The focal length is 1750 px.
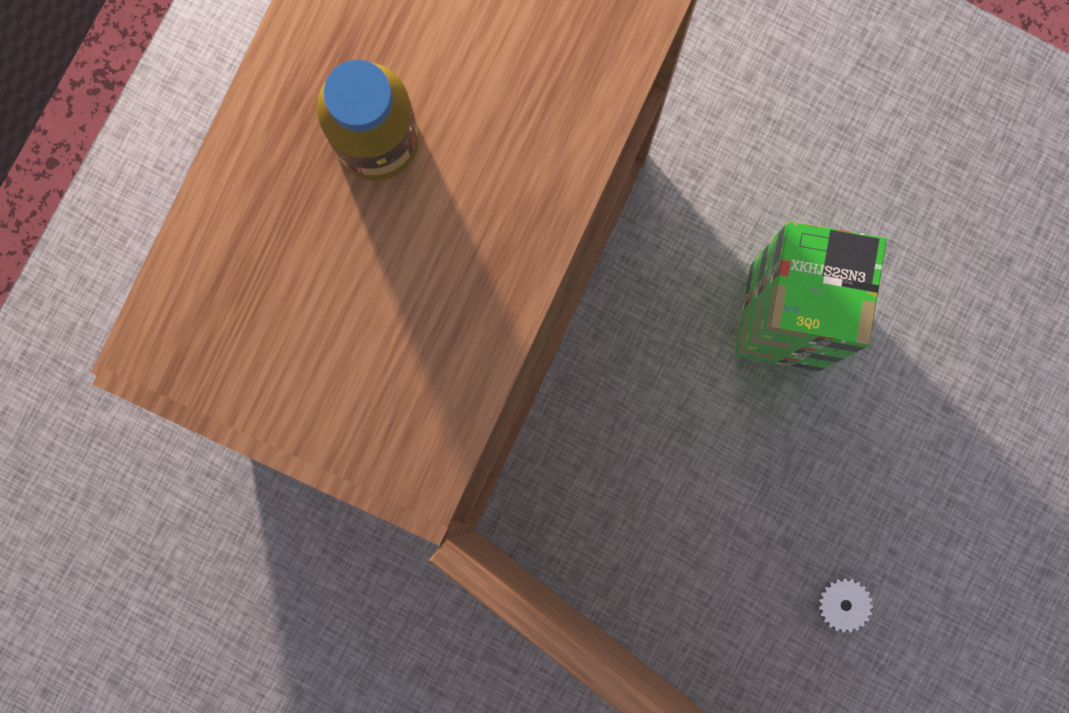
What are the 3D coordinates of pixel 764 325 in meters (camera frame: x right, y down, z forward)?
(0.154, -0.021, 1.174)

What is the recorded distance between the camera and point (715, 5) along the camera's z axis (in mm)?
1367

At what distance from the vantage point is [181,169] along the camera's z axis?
1.355 metres

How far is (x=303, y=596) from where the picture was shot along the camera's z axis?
1.325 metres

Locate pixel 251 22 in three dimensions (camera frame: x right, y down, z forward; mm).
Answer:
(-220, -260, 1365)

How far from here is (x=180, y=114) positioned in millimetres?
1359

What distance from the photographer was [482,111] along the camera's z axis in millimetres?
884

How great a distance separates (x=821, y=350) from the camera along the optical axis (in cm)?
120.9

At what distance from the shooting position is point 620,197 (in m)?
1.343

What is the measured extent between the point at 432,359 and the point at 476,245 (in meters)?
0.062

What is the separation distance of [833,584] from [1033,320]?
0.841ft

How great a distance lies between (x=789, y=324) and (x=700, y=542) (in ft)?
0.823

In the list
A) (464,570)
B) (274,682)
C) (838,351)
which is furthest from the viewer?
(274,682)

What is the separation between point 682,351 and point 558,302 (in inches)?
10.17

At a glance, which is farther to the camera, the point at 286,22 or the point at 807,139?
the point at 807,139

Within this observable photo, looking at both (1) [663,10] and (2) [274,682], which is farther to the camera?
(2) [274,682]

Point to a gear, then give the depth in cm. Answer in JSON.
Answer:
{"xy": [835, 599], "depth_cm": 131.2}

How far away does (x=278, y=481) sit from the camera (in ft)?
4.374
